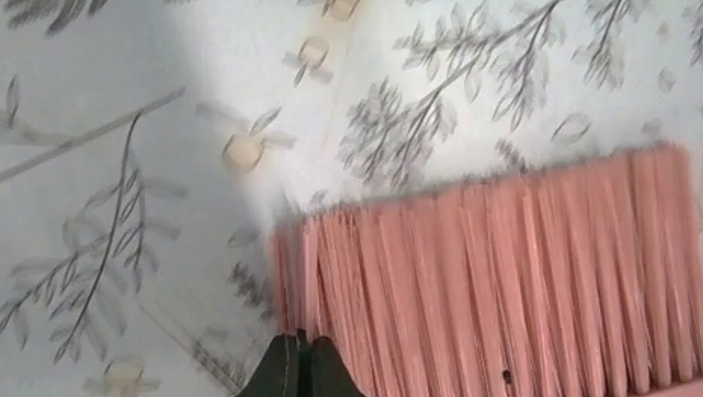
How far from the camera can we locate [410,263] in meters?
0.154

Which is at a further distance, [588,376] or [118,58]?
[588,376]

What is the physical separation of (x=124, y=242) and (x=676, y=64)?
14.7 cm

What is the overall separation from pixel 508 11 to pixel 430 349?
0.084 m

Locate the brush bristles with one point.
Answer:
(519, 308)

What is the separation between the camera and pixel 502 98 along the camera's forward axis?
6.46 inches

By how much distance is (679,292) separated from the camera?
6.82 inches

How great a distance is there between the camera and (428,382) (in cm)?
15.4

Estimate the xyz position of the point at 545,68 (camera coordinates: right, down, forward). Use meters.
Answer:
(0.048, -0.032, 0.167)

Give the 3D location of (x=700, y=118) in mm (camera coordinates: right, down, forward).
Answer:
(93, -21, 181)

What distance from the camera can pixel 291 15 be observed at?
149mm

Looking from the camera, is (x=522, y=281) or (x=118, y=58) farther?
(x=522, y=281)

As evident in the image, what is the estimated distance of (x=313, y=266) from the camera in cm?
14.9

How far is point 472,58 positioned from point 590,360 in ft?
0.265

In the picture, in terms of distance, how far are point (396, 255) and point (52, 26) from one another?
0.089 metres

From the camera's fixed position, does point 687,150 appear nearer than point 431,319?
No

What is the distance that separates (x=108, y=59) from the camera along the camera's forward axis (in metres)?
0.138

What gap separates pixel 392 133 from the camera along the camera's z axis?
15.6 centimetres
